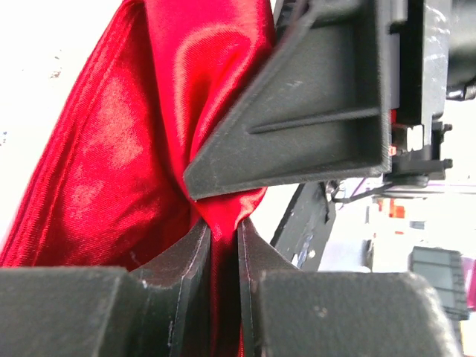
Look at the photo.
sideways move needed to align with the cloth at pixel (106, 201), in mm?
48 mm left
